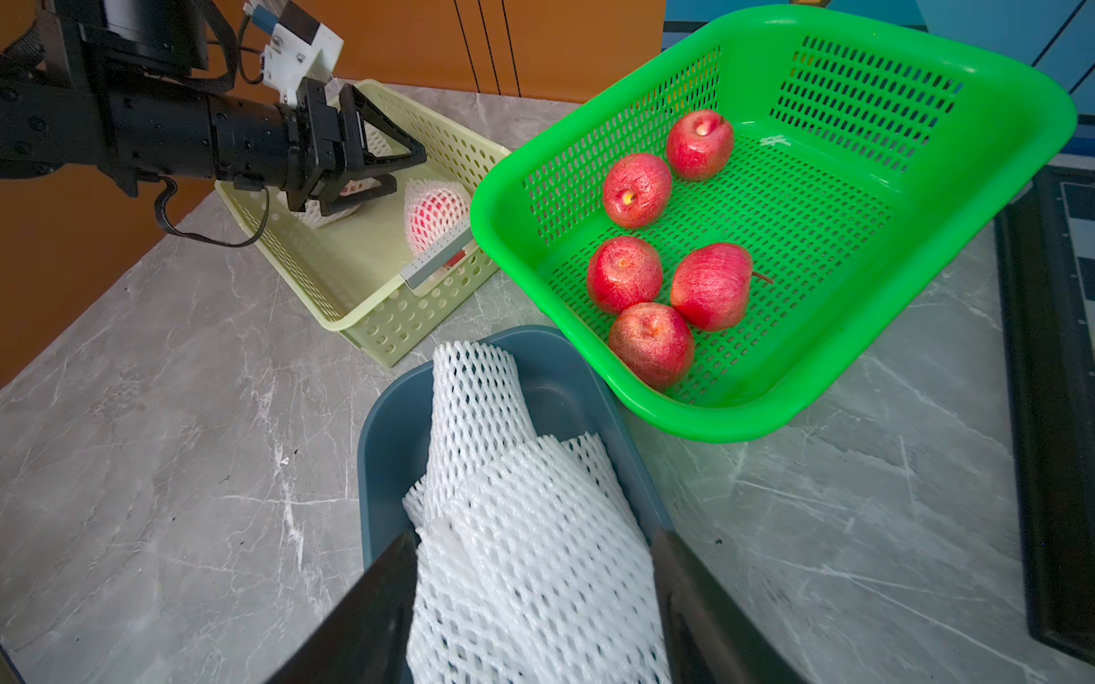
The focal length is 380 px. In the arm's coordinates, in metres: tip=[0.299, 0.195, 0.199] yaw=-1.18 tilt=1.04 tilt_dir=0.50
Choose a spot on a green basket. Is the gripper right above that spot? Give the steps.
Green basket: at (826, 375)
Going straight down, the gripper lands at: (579, 576)
Offset right in the image ≈ 0.130 m
Offset up in the image ≈ 0.079 m
Image right, in the arm's axes = (cos(yaw), sin(yaw)) = (cos(-1.18), sin(-1.18)) = (0.381, -0.925)
Image up, in the arm's axes = (-sin(yaw), cos(yaw)) = (0.925, 0.381)
Move = offset right × image right + offset up × image up = 0.130 × (0.381, -0.925) + 0.079 × (0.925, 0.381) = (0.123, -0.090) m
Target = tip + move = (0.299, 0.195) + (0.123, -0.090) = (0.422, 0.105) m
Length of the move = √(0.123² + (-0.090)²) = 0.152 m
Lined up (within 0.02 m)? 0.152 ≥ 0.02, so no
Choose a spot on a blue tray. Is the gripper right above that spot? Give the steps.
Blue tray: at (385, 449)
Going straight down, the gripper lands at: (579, 576)
Offset right in the image ≈ -0.132 m
Offset up in the image ≈ 0.072 m
Image right, in the arm's axes = (cos(yaw), sin(yaw)) = (cos(-1.18), sin(-1.18)) = (0.381, -0.925)
Image up, in the arm's axes = (-sin(yaw), cos(yaw)) = (0.925, 0.381)
Move = offset right × image right + offset up × image up = -0.132 × (0.381, -0.925) + 0.072 × (0.925, 0.381) = (0.016, 0.150) m
Target = tip + move = (0.299, 0.195) + (0.016, 0.150) = (0.315, 0.345) m
Length of the move = √(0.016² + 0.150²) = 0.151 m
Lined up (within 0.02 m)? 0.151 ≥ 0.02, so no
